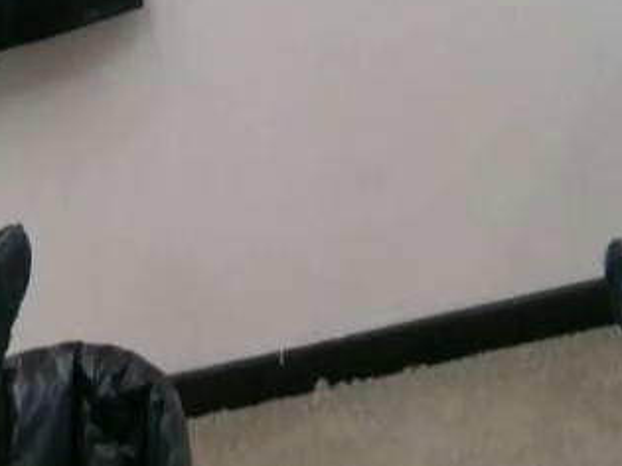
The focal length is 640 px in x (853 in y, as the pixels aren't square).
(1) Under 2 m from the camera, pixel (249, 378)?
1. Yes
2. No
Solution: 1
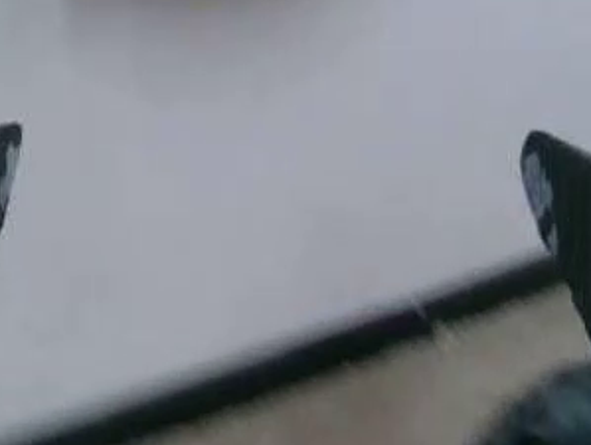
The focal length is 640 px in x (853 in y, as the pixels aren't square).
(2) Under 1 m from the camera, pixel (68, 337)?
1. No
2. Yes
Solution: 2
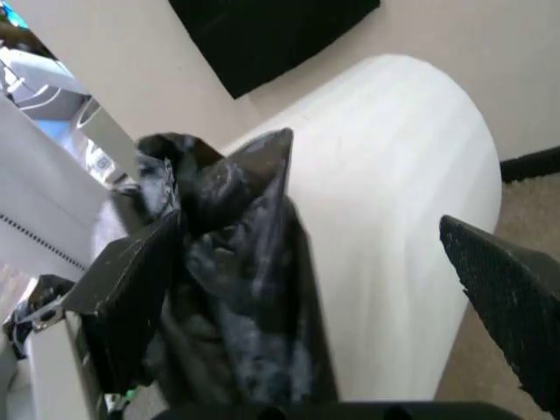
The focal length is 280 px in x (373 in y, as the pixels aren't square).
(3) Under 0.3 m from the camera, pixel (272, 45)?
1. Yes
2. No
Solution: 2
